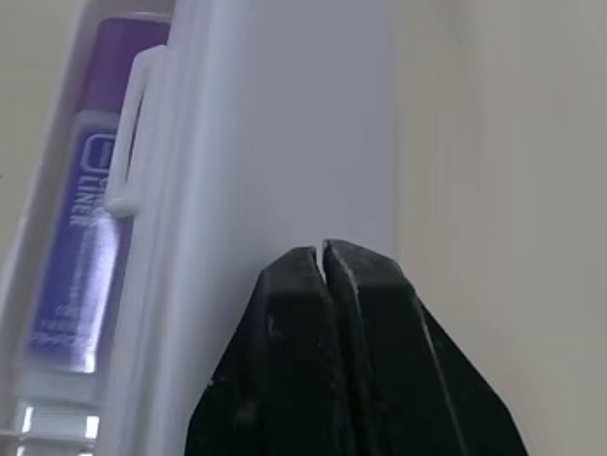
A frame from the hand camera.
Seen from the camera, point (312, 317) lies at a depth of 7.3 cm.
Looking through the camera, point (190, 361) is about 8.1 cm away.
As for point (87, 96) and point (491, 397), the farther away is point (87, 96).
The camera sees point (80, 449) at a depth of 16.9 cm.
The range from the camera to point (463, 388) is 6.7 cm.
The distance between the lens and point (289, 383) is 6.5 cm.
